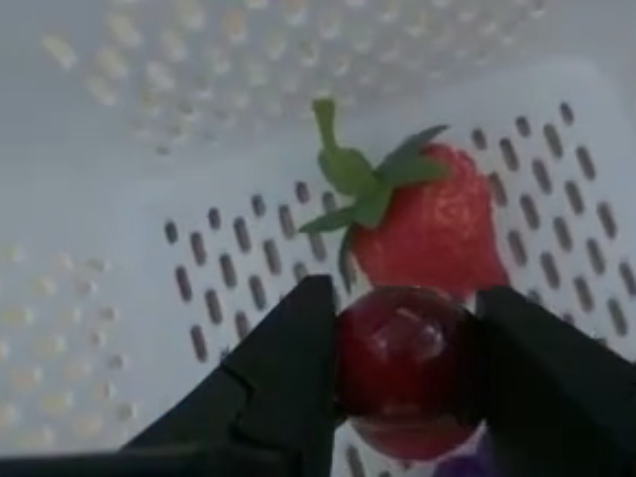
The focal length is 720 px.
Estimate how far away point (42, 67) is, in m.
0.11
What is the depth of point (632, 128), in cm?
15.9
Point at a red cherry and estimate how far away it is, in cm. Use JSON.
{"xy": [401, 330], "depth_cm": 8.6}
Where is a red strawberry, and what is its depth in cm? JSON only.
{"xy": [421, 240], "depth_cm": 13.4}
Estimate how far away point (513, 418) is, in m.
0.09
